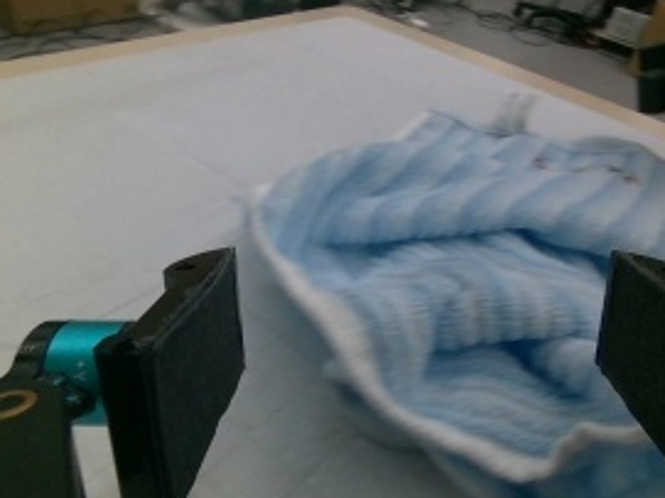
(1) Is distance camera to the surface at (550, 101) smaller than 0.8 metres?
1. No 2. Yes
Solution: 2. Yes
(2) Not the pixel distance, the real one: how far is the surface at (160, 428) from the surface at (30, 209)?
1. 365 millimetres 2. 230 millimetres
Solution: 2. 230 millimetres
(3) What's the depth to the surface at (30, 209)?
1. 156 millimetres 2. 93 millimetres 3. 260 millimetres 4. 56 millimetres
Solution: 3. 260 millimetres
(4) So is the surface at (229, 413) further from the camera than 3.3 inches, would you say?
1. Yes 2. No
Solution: 1. Yes
